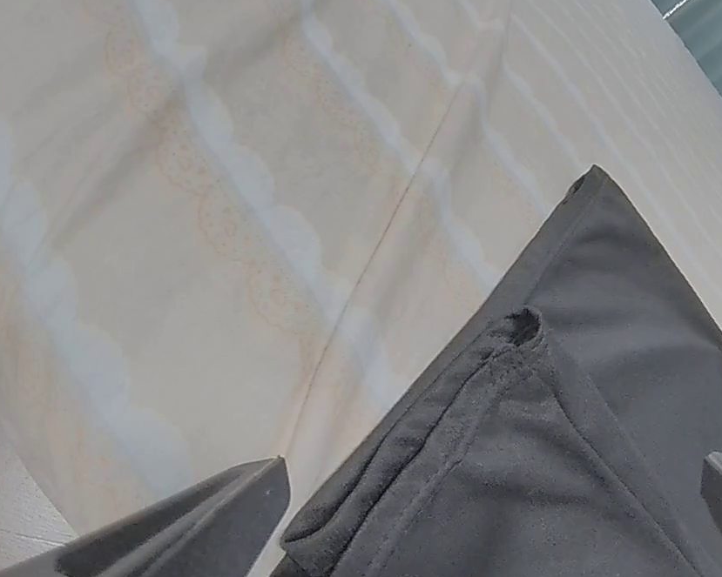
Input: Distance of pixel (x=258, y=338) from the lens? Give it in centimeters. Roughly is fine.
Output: Around 15 centimeters
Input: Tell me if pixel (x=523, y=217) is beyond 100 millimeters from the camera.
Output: Yes
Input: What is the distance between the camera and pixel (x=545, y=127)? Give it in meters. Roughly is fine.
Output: Around 0.28 meters
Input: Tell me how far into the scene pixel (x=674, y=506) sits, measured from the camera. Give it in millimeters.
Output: Around 187 millimeters
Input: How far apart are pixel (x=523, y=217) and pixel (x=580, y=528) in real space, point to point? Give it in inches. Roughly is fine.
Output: Around 6 inches
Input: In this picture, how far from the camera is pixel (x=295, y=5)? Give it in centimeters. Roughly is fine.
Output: Around 21 centimeters
